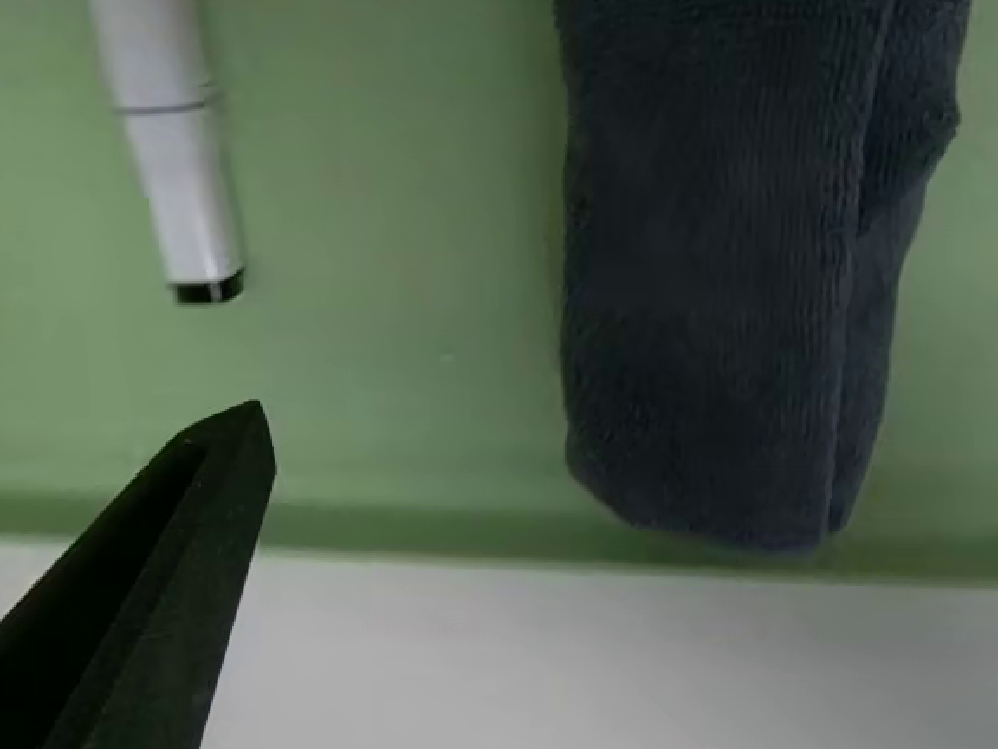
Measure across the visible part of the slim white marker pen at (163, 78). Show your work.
True size ≈ 1.6 cm
Edges: (111, 89), (206, 70)
Size in pixels = √((206 − 111)² + (89 − 70)²) = 97 px
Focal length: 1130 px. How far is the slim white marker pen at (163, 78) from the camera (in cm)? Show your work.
Depth = focal length × true size / size in pixels = 1130 × 1.6 / 97 = 18.6 cm
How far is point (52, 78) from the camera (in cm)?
21.1
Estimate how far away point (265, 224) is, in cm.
22.0
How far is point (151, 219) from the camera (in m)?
0.222
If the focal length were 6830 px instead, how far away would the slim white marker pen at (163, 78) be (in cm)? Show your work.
Depth = focal length × true size / size in pixels = 6830 × 1.6 / 97 = 112.7 cm
